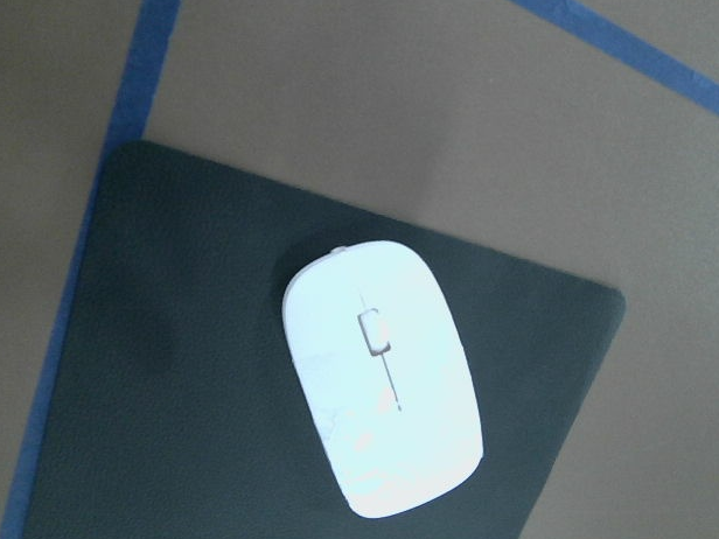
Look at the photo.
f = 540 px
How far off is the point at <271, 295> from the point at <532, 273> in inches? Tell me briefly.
roughly 4.1 inches
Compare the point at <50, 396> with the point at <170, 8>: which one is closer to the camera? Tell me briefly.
Pretty sure it's the point at <170, 8>.
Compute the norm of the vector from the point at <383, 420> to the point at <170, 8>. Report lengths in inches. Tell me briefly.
They're about 6.2 inches apart.
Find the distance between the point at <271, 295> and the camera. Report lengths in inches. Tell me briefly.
I'd estimate 7.7 inches.
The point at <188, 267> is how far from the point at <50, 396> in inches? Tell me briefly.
About 2.6 inches, straight-line.
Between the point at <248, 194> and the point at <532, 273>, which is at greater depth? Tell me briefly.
The point at <532, 273>.
